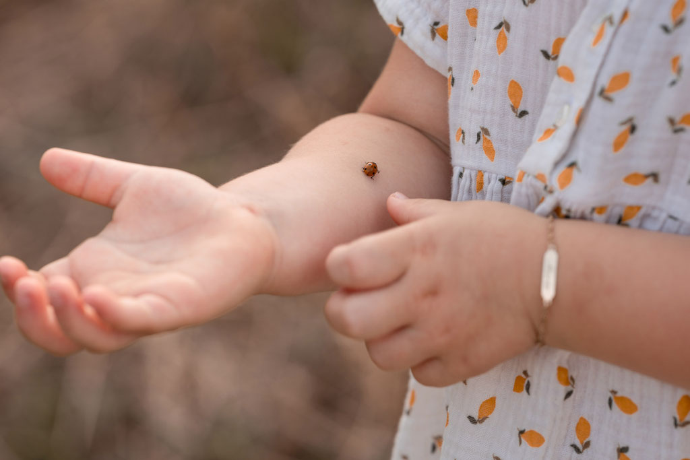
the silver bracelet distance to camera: 32.0 cm
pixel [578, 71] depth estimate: 32.9 cm
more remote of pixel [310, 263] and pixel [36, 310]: Pixel [310, 263]
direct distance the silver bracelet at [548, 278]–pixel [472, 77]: 9.6 cm
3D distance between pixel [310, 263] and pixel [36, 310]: 10.2 cm
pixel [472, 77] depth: 37.4 cm
